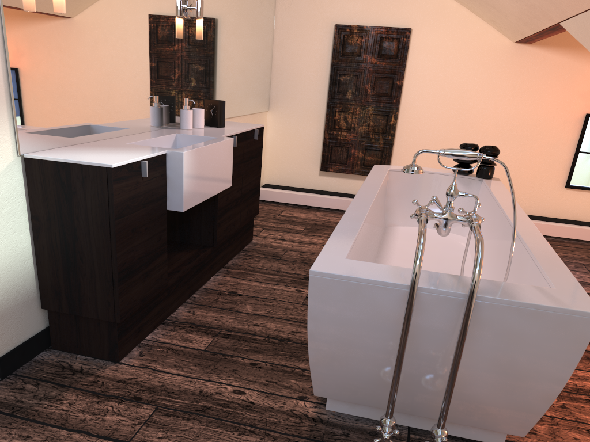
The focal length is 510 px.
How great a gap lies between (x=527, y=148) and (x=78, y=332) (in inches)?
154

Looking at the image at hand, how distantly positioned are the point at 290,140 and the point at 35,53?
3.18 meters

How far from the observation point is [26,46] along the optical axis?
1824 mm

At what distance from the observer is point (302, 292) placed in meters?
2.97

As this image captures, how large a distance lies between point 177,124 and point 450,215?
6.46ft

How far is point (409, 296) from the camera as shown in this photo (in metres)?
1.43

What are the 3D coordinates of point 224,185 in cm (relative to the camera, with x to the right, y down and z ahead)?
(-38, -30, 272)

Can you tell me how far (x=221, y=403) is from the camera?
6.40 feet

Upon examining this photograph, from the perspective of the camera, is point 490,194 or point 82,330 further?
point 490,194

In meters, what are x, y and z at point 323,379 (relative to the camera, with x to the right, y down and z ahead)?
(0.10, 0.49, 1.80)

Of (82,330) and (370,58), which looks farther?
(370,58)

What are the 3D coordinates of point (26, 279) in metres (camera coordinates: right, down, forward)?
(-1.07, 0.15, 2.03)

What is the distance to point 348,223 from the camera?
6.62 ft

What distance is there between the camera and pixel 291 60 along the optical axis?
4.68m

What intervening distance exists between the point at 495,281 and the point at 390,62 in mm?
3369

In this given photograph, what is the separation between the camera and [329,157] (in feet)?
15.8

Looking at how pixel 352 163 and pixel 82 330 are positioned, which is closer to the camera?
pixel 82 330

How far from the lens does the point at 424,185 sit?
11.0ft

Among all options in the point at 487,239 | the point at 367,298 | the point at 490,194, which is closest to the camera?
the point at 367,298

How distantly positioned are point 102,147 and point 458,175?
2.19 metres

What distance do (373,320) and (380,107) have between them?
11.1 feet

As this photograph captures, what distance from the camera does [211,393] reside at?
2.01 meters

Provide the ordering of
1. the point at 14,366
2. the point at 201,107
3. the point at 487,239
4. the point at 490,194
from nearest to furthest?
the point at 14,366
the point at 487,239
the point at 490,194
the point at 201,107
